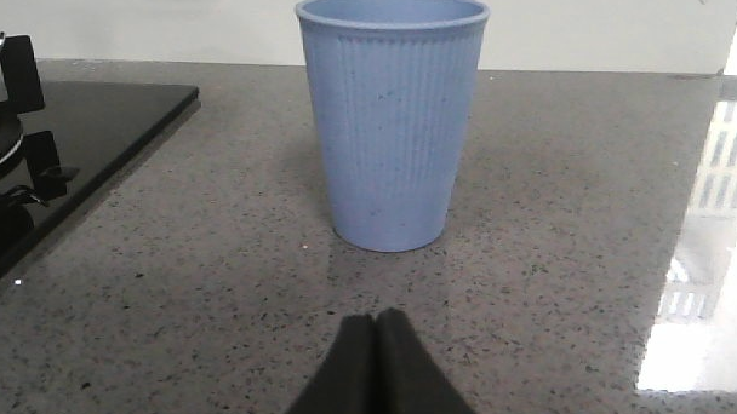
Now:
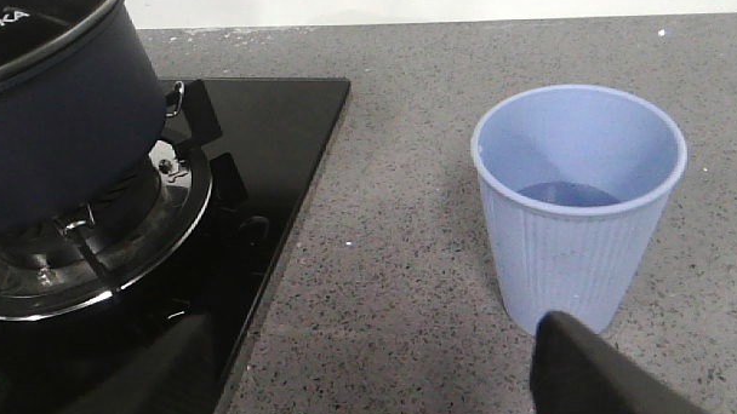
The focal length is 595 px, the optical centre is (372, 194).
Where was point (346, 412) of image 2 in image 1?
[135, 311]
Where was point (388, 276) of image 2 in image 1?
[211, 212]
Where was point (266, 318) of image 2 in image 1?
[55, 244]
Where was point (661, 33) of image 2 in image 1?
[490, 78]
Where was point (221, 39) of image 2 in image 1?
[67, 65]
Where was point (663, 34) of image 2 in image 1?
[492, 79]
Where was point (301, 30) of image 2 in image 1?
[156, 63]
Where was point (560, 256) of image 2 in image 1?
[377, 97]
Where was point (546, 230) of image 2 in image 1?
[361, 59]
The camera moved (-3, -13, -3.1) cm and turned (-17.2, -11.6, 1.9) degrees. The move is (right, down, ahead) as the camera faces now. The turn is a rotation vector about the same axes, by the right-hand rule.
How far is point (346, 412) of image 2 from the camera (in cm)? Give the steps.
In image 1: (135, 311)
Lens distortion: small
Without the rotation = (135, 311) rotated by (17.2, 11.6, -1.9) degrees = (270, 134)
Shift in y = 134 - 412 = -278 px
Pixels from centre = 134 - 194 = -60 px
Depth = (focal length * move down - pixels from centre * move ahead) / shift = (595 * (-13) - (-60) * (-3.1)) / (-278) = (-7735 - 186) / (-278) = -7921 / (-278) = 28.5 cm
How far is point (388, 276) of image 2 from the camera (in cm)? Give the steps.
In image 1: (211, 212)
Lens distortion: small
Without the rotation = (211, 212) rotated by (17.2, 11.6, -1.9) degrees = (330, 35)
Shift in y = 35 - 276 = -241 px
Pixels from centre = 35 - 194 = -159 px
Depth = (focal length * move down - pixels from centre * move ahead) / shift = (595 * (-13) - (-159) * (-3.1)) / (-241) = (-7735 - 492.9) / (-241) = -8227.9 / (-241) = 34.1 cm
